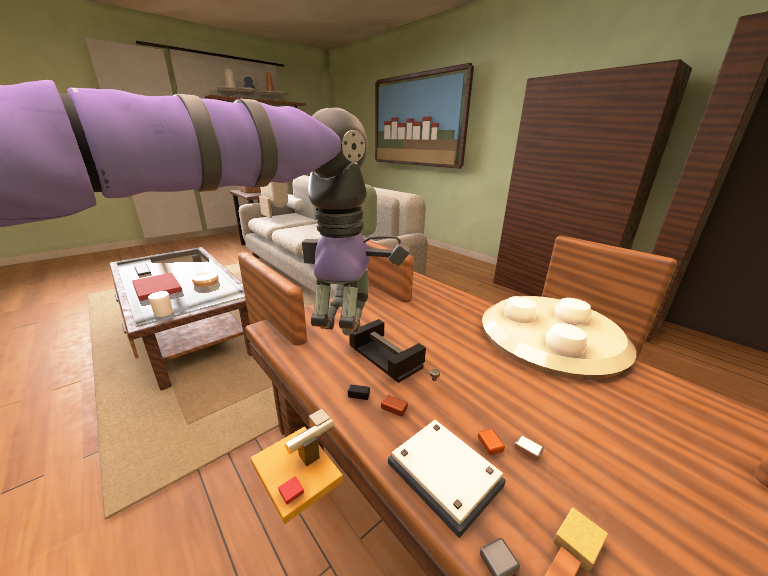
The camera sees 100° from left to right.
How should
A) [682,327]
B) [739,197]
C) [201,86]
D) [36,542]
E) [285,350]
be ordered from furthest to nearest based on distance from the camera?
[201,86], [682,327], [739,197], [36,542], [285,350]

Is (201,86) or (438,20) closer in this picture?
(438,20)

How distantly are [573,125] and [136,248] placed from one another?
5.184 meters

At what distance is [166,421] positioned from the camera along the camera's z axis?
1693mm

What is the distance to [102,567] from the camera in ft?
3.691

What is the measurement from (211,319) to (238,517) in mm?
1385

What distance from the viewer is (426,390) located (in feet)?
2.799

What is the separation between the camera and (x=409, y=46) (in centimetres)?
411.0

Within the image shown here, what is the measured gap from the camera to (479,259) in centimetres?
412.5

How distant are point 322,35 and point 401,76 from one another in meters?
1.458

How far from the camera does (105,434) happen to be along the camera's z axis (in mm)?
1613

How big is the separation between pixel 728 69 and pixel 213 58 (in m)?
5.106

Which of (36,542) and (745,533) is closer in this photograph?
(745,533)

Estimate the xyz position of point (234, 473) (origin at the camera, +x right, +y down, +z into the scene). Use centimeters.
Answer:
(-66.7, 82.8, 144.8)

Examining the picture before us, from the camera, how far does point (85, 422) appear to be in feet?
5.558

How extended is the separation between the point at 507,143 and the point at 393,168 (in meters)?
1.847

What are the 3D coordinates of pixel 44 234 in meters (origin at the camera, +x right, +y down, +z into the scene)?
(-4.035, -0.636, 3.856)

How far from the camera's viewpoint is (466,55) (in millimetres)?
3580

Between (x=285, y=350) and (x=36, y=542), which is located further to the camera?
(x=36, y=542)

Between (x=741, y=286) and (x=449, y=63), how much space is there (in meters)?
3.472

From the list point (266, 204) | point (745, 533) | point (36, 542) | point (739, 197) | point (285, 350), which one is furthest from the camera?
point (266, 204)

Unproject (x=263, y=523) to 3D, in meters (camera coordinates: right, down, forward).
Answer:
(-0.468, 0.916, 1.261)

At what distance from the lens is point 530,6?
3000 millimetres
